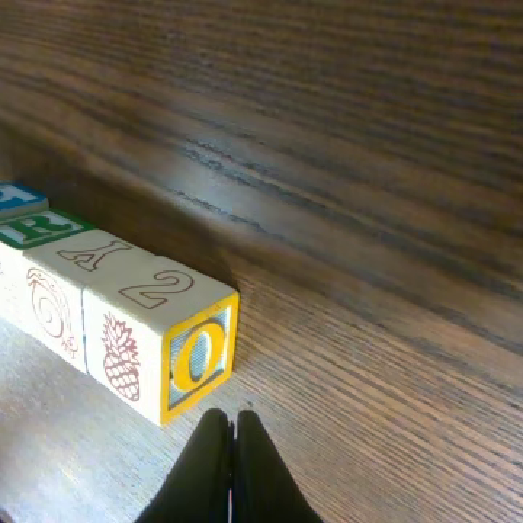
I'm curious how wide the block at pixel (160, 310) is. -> 1.6 inches
